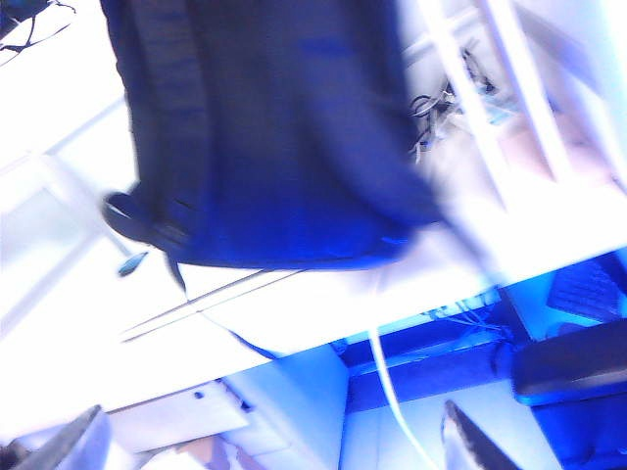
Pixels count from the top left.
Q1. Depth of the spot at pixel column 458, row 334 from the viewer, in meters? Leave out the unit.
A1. 1.441

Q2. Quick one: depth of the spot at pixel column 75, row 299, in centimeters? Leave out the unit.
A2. 122.2

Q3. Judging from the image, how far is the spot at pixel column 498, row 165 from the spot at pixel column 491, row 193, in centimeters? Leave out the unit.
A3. 11.5

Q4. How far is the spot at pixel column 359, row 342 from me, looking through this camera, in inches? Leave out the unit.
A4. 59.9

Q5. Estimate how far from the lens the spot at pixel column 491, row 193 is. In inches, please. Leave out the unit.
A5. 26.1

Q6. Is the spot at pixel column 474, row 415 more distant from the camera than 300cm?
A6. no

